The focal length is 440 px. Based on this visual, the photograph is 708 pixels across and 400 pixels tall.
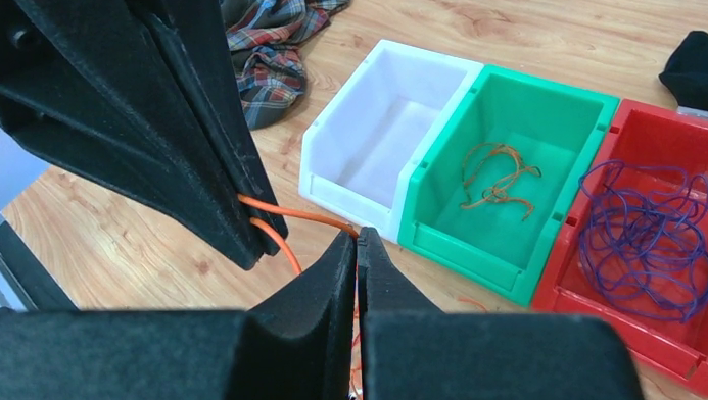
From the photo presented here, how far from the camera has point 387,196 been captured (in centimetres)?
45.2

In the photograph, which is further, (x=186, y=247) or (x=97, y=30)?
(x=186, y=247)

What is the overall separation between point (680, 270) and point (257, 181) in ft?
1.174

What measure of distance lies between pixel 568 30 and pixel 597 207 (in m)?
0.246

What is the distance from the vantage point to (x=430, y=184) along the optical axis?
375 millimetres

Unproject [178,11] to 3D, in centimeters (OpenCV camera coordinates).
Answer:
(-4.0, -4.3, 10.0)

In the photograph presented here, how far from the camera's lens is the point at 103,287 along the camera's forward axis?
50.5 cm

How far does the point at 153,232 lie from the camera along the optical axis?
0.525 m

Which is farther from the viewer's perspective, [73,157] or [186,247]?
[186,247]

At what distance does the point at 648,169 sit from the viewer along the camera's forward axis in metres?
0.372

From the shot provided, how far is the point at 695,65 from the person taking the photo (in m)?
0.407

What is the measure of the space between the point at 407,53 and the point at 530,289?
0.258 metres

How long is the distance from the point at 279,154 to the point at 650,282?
0.395 m

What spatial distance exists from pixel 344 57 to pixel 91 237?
38.9 centimetres

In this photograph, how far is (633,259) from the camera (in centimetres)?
34.6

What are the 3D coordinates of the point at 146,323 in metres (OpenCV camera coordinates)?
(-0.016, 0.009, 0.035)

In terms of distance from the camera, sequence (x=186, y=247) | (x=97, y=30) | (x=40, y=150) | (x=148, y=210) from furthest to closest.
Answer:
(x=148, y=210)
(x=186, y=247)
(x=40, y=150)
(x=97, y=30)

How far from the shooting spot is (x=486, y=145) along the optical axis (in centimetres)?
44.1

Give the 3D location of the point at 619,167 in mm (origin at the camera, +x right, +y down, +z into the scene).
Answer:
(238, -29, 377)

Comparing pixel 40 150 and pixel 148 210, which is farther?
pixel 148 210

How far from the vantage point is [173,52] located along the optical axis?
0.338 feet

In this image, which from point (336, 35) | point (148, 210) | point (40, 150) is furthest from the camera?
point (336, 35)

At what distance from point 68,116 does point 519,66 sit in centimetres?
47.8
